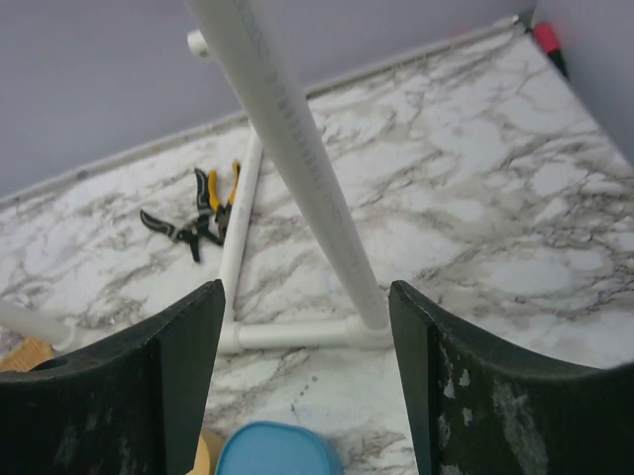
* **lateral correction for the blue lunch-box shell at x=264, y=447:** left
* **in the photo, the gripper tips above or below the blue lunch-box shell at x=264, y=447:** above
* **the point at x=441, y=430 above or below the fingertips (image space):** below
